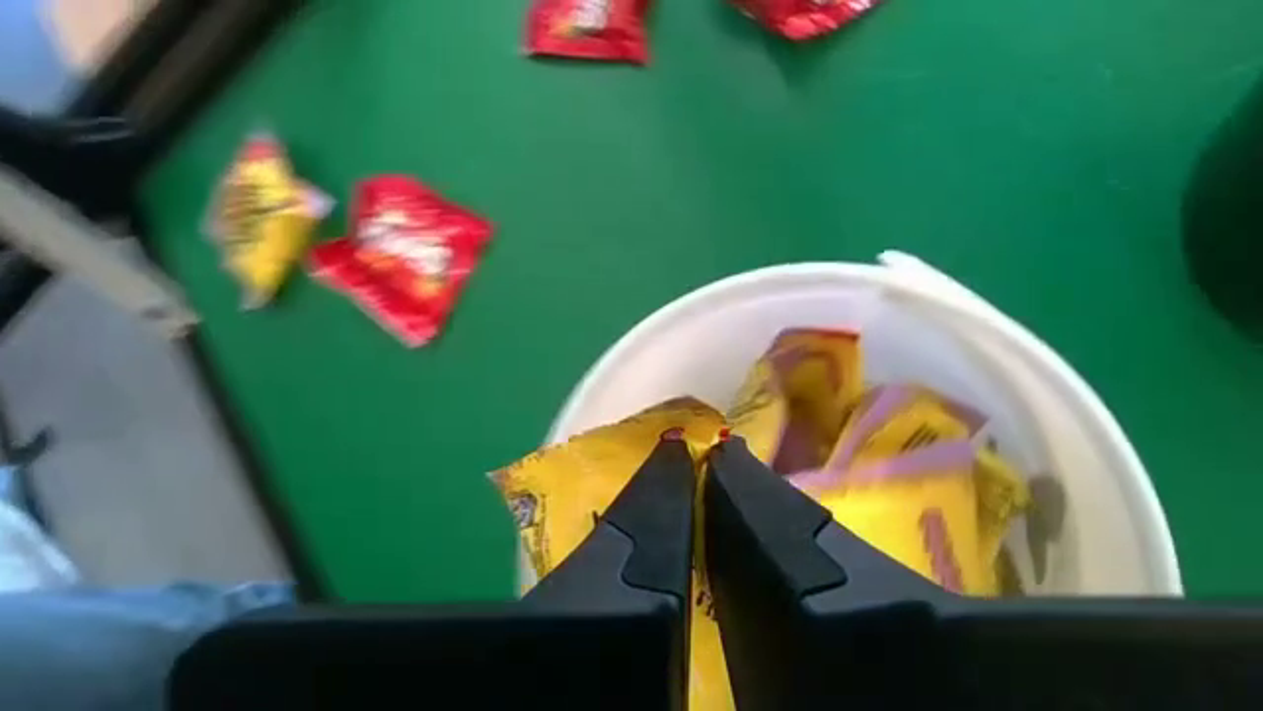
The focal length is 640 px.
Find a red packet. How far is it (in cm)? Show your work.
Location: (401, 265)
Opposite edges: (363, 308), (443, 198)
Size in pixels = sqrt((443 - 363)^2 + (308 - 198)^2) = 136 px
Real size: about 6.9 cm
Depth = focal length * real size / size in pixels = 640 * 6.9 / 136 = 32.5 cm
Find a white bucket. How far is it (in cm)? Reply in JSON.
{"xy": [940, 342], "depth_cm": 16.8}
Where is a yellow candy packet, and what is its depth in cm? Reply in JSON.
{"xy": [269, 208], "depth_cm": 33.5}
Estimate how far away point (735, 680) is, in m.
0.081
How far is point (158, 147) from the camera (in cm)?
39.8
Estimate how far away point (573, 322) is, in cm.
30.1
